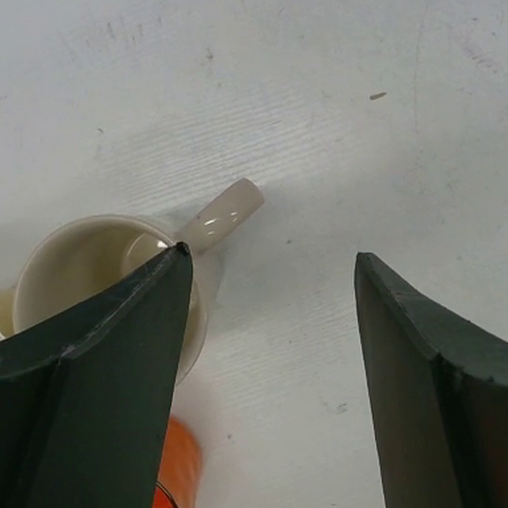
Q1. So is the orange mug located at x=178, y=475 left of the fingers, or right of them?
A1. Left

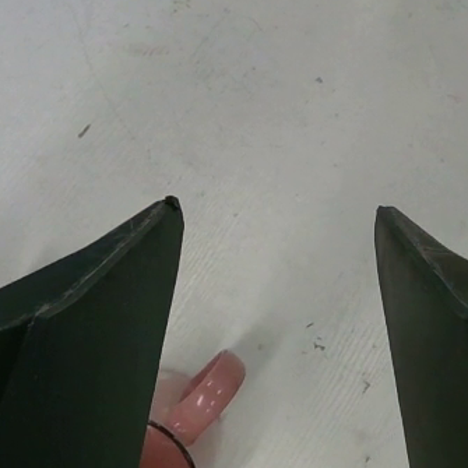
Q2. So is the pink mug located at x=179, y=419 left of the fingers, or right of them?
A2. Left

